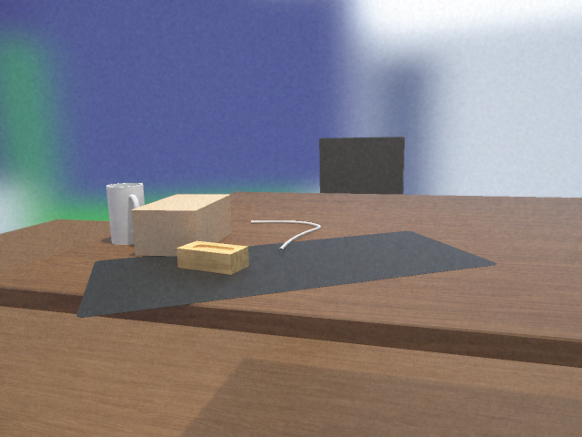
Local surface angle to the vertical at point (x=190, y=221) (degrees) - 0 deg
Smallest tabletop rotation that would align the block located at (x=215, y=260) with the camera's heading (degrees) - 63 deg
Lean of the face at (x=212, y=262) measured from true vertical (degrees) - 0 deg
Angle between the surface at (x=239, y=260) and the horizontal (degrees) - 90 deg
